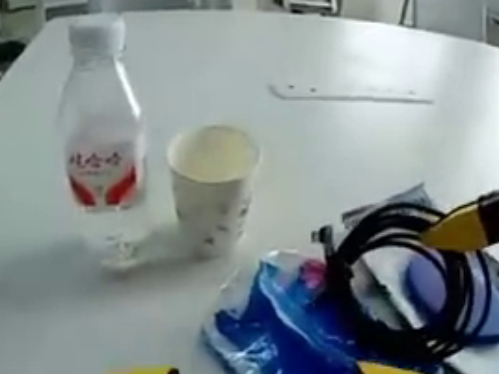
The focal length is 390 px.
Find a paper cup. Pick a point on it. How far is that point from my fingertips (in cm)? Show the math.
Where the fingertips would meet: pixel (257, 349), depth ≈ 12.4 cm
Paper cup: pixel (213, 159), depth ≈ 30.5 cm
Ahead = object depth - fingertip depth = 30.5 - 12.4 = 18.1 cm
Right of the fingertips ≈ -3.8 cm
Down from the fingertips ≈ -8.1 cm
Straight-line distance = √(ahead² + right² + down²) = √(18.1² + (-3.8)² + (-8.1)²) = 20.2 cm
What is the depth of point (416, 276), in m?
0.293
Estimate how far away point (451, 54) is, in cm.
98.7
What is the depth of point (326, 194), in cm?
38.4
